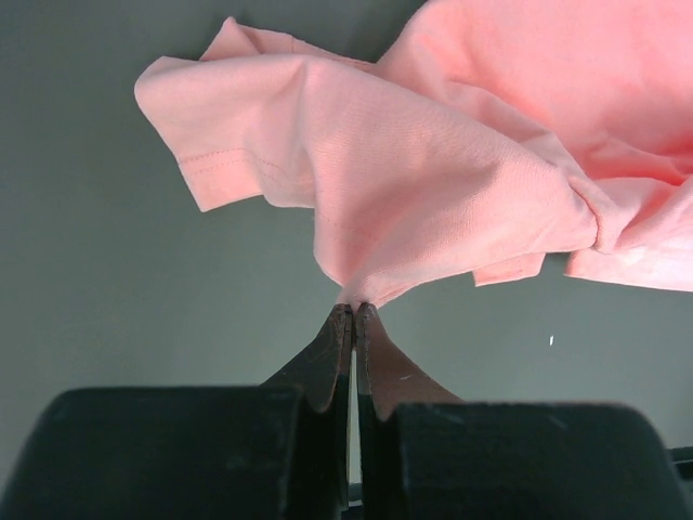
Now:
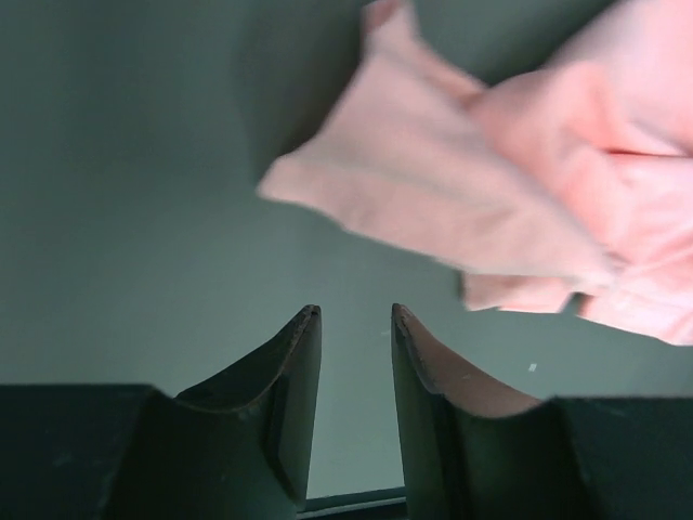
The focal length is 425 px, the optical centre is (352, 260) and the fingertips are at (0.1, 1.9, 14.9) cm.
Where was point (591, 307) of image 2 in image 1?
[579, 263]
